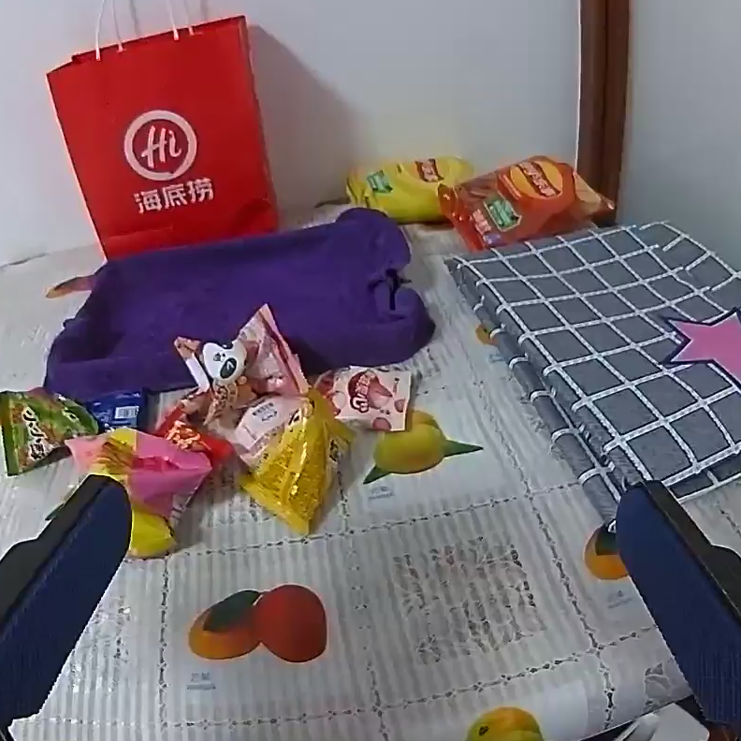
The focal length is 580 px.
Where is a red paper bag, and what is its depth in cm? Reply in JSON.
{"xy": [157, 117], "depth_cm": 57.2}
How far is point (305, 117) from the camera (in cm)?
72.4
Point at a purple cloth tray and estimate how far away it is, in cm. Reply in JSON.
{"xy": [334, 290], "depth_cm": 58.7}
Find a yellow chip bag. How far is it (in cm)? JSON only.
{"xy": [293, 475], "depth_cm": 35.6}
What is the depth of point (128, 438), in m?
0.388
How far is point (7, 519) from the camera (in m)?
0.361
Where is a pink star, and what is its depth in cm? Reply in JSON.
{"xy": [729, 344], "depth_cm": 41.4}
